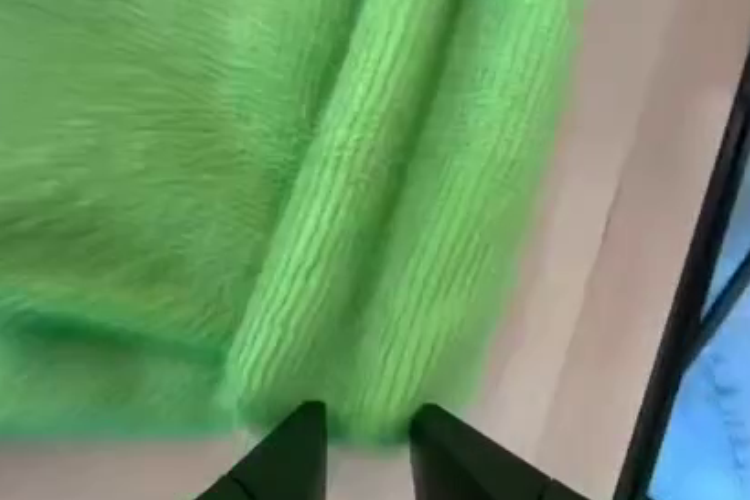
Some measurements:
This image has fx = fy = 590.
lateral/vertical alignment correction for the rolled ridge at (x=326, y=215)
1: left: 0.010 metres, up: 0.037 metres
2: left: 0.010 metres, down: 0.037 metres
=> 1: left: 0.010 metres, up: 0.037 metres
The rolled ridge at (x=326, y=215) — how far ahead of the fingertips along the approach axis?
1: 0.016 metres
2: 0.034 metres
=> 1: 0.016 metres
